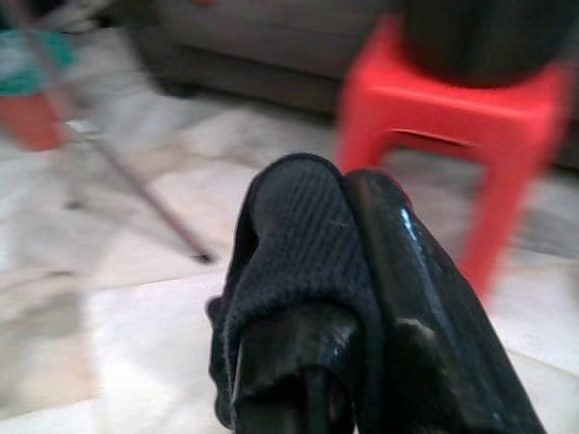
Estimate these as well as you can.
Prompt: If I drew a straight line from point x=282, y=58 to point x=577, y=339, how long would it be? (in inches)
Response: My estimate is 32.2 inches.

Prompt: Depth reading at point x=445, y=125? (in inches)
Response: That's 21.2 inches.

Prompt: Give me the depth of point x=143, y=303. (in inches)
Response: Point x=143, y=303 sits about 34.1 inches away.

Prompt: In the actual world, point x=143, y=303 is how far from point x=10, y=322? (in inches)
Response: Looks like 10.8 inches.

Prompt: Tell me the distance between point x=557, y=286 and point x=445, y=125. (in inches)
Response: About 20.4 inches apart.

